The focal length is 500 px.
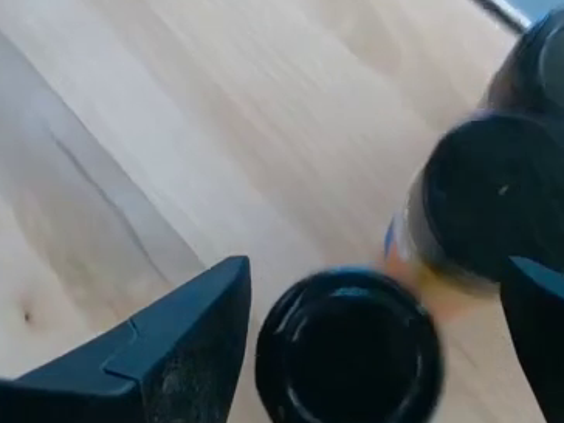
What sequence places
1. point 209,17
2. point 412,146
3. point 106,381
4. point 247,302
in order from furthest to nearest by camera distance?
1. point 209,17
2. point 412,146
3. point 247,302
4. point 106,381

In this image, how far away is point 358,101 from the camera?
0.810ft

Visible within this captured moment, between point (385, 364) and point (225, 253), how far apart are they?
13.1 cm

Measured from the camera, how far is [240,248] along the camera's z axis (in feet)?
0.762

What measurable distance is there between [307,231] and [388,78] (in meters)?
0.090

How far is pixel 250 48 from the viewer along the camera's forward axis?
0.852 ft

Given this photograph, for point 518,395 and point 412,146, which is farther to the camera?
point 412,146

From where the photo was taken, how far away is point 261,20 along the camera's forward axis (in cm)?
26.4

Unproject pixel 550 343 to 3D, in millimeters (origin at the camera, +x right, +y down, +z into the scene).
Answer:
(46, 23, 83)

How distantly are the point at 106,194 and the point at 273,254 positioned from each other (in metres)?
0.116

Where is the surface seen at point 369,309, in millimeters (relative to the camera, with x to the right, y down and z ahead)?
(20, 22, 114)

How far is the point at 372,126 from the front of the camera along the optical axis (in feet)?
0.796

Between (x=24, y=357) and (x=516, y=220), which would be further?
(x=24, y=357)

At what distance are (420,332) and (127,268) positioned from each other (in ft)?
0.659

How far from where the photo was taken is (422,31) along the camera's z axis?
25.4 cm

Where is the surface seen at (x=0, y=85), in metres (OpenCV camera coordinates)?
(-0.169, -0.076, 0.316)

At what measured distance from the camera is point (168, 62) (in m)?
0.261

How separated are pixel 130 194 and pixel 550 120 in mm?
226

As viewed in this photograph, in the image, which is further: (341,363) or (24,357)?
(24,357)

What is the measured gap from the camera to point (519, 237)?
0.369ft

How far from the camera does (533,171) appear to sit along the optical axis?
11.6cm

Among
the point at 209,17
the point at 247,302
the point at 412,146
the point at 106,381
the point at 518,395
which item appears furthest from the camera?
the point at 209,17

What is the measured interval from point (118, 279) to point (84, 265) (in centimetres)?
2.1
